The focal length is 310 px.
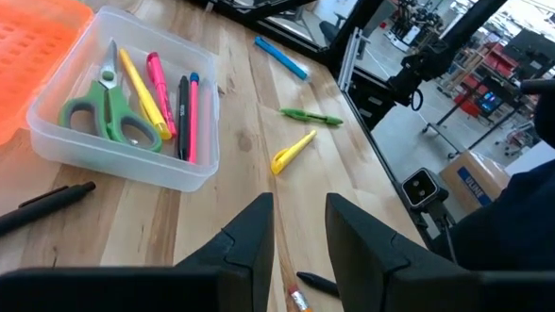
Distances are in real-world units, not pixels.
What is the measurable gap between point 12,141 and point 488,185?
11.293 feet

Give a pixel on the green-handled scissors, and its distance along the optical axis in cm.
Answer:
(111,111), 26.0 cm

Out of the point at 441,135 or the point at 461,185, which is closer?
the point at 461,185

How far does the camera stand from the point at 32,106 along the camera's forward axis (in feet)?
0.64

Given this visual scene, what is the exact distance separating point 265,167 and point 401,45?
15.622 ft

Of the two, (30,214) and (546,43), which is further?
(546,43)

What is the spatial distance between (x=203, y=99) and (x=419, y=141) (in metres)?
3.84

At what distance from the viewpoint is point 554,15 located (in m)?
3.55

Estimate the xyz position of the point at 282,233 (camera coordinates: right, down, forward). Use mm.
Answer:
(5, 71, 282)

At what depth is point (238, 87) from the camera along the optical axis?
445 millimetres

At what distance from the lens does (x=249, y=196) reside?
29.5 cm

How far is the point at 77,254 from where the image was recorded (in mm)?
183

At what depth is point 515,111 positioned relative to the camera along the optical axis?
367.5 centimetres

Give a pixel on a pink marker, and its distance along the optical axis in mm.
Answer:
[161, 84], 330 mm

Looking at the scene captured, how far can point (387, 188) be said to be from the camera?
0.45 meters

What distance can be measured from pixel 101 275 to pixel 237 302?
21mm

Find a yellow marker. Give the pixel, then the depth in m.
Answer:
(143, 90), 0.302 m

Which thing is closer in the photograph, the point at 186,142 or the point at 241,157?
the point at 186,142

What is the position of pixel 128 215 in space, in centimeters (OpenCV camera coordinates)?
(-10.7, 4.3, 21.8)

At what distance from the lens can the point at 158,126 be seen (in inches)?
11.03
